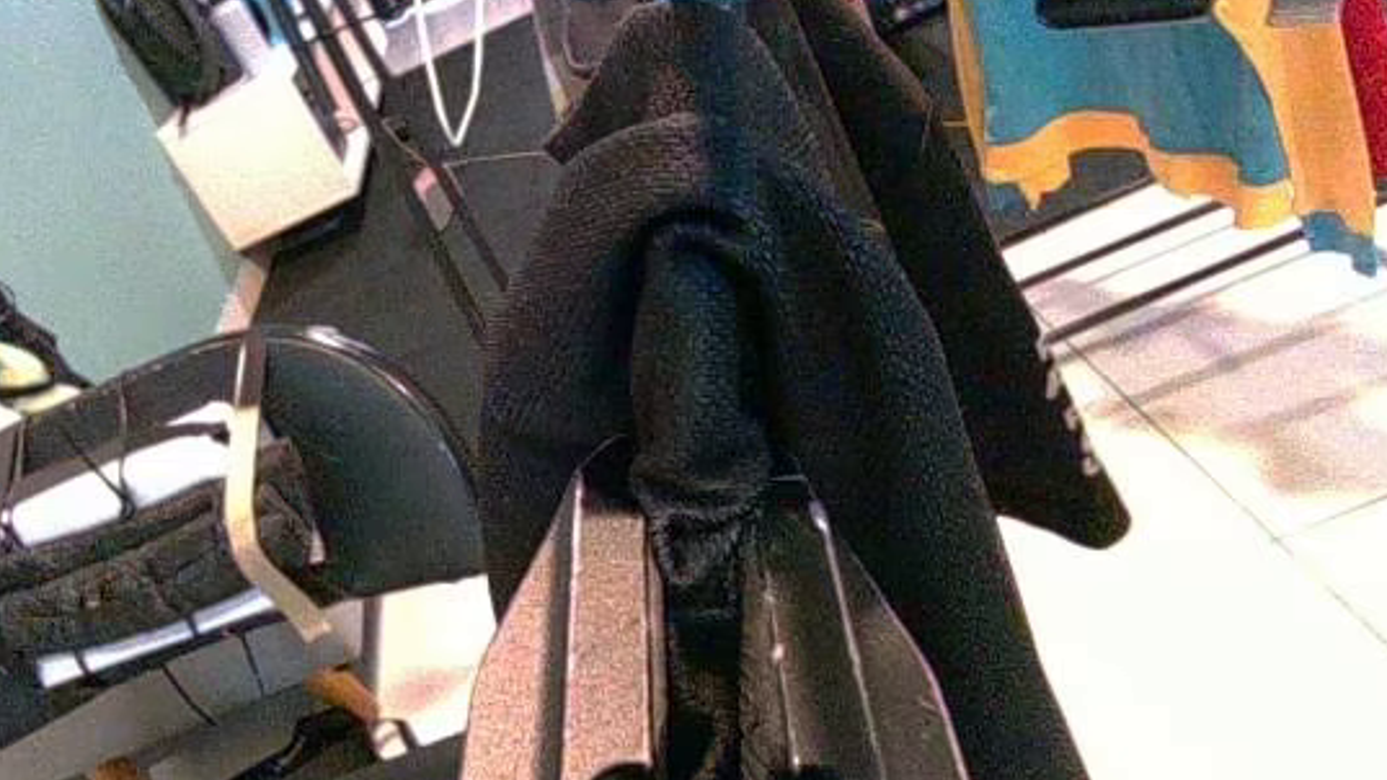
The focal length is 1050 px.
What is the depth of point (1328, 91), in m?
0.81
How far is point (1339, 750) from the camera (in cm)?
83.2
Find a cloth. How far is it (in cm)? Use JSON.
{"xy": [714, 308], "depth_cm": 8.9}
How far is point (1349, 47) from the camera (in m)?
0.81
